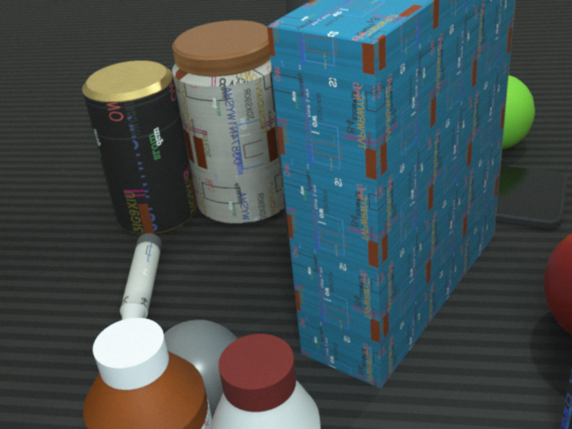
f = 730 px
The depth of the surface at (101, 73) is 0.539 metres.
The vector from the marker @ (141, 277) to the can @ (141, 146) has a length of 0.096 metres.
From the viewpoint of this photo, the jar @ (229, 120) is 0.517 metres away.
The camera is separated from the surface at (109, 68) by 0.546 metres.
